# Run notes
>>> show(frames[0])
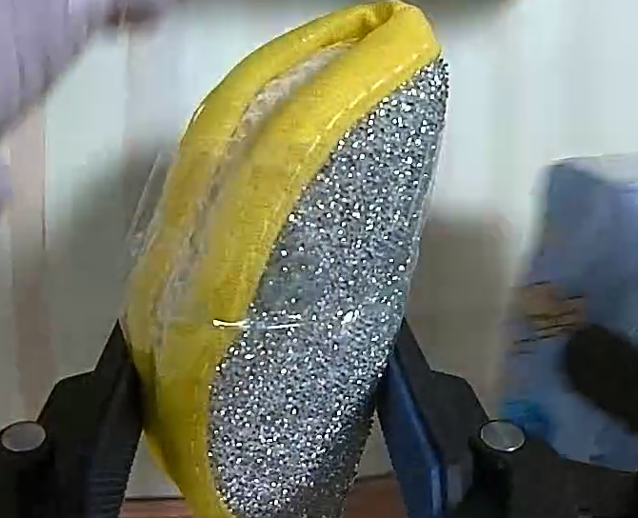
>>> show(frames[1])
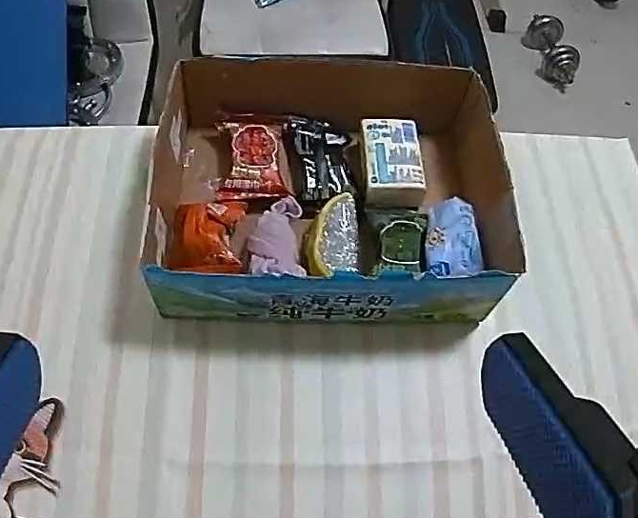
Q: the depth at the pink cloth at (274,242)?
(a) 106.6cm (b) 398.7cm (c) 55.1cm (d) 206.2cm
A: (c) 55.1cm
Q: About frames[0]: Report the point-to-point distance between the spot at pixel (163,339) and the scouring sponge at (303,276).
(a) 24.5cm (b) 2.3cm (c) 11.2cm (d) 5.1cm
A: (b) 2.3cm
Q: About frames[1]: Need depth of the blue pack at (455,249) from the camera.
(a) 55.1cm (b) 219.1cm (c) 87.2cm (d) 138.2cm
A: (a) 55.1cm
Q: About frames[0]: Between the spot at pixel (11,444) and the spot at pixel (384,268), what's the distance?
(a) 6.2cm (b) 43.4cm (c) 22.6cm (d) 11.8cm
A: (a) 6.2cm
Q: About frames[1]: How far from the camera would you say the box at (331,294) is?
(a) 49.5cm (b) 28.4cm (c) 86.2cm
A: (a) 49.5cm
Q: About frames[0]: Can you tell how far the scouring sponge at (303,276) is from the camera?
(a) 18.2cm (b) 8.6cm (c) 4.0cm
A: (b) 8.6cm
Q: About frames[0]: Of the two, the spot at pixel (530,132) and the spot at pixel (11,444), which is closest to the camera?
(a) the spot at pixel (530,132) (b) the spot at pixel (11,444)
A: (b) the spot at pixel (11,444)
